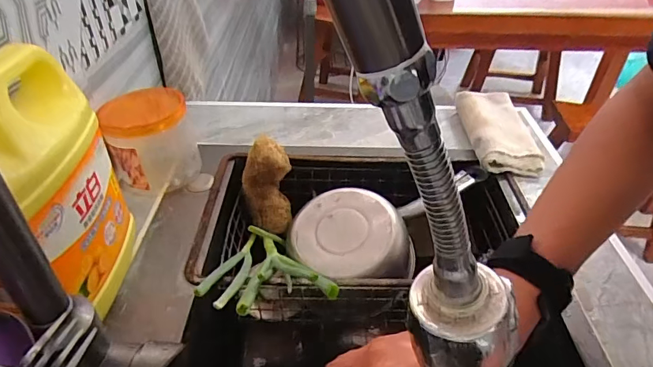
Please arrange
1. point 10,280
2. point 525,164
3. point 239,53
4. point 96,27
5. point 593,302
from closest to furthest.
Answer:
1. point 10,280
2. point 593,302
3. point 96,27
4. point 525,164
5. point 239,53

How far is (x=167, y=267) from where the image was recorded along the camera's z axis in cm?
45.2

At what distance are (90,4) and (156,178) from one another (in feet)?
0.696

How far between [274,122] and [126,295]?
35.2cm

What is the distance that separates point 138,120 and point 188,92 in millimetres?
193

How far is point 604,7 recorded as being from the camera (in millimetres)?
1237

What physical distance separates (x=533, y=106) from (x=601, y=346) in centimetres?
204.5

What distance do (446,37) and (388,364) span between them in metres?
1.097

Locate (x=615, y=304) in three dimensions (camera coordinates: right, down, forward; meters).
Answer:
(0.287, 0.121, 0.434)

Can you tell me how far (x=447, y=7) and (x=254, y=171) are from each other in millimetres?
920

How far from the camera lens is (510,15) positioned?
3.912 feet

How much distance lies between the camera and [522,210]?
531mm

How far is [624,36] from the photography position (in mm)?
1283

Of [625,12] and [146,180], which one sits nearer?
[146,180]

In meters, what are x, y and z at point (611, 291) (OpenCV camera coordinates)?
(0.290, 0.110, 0.445)

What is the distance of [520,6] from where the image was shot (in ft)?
3.952

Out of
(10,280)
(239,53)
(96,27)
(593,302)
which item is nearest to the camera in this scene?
(10,280)

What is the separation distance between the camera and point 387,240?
1.582 ft

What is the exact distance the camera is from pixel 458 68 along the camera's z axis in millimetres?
2699

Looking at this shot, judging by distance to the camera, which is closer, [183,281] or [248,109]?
[183,281]

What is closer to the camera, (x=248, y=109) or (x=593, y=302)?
(x=593, y=302)

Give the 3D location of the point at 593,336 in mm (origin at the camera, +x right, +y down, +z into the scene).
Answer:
(245, 140, 400)

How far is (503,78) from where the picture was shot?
2.496m
